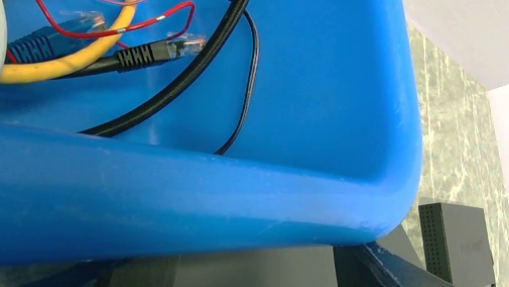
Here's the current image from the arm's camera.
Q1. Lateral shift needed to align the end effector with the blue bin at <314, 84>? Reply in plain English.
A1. The left/right gap between the gripper fingers and the blue bin at <314, 84> measures 22 mm to the right.

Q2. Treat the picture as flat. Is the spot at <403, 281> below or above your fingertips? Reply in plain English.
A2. In the picture, the spot at <403, 281> is below the fingertips.

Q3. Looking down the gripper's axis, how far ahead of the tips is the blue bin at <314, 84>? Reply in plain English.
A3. The axial distance from the jaws to the blue bin at <314, 84> is 42 mm.

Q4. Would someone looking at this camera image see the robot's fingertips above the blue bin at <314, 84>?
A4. No.

